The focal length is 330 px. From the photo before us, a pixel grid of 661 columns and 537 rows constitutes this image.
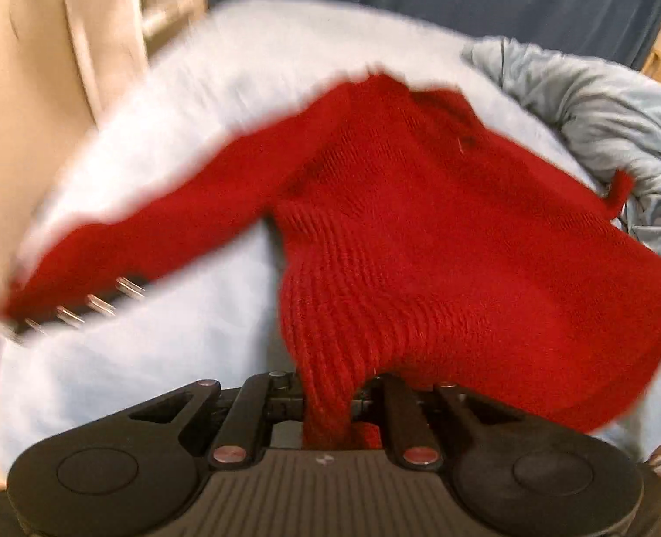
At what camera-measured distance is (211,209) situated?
28.1 centimetres

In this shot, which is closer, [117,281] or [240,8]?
[117,281]

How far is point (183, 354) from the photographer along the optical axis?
0.247 m

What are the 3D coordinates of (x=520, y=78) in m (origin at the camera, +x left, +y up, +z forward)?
(-0.535, 0.543, 0.690)

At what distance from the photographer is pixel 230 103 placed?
1.525ft

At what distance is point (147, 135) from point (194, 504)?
1.624 feet

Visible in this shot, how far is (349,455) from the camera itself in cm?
6.0

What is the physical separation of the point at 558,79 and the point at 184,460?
956 millimetres

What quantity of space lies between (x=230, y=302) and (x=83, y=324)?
153 millimetres

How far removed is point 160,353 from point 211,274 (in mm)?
89

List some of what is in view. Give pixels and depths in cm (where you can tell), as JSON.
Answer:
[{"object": "pale blue bed sheet", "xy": [141, 361], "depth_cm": 23.6}, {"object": "small red knitted sweater", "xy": [402, 217]}]

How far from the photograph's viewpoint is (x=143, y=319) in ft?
0.843

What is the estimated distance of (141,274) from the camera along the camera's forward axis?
0.264 metres

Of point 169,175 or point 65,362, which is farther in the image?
point 169,175

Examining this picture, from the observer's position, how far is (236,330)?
0.880 feet

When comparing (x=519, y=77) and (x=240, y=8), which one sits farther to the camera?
(x=240, y=8)

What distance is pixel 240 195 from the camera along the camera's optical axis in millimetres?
293

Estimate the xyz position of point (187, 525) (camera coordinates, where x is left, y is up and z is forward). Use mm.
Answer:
(23, -41, 37)
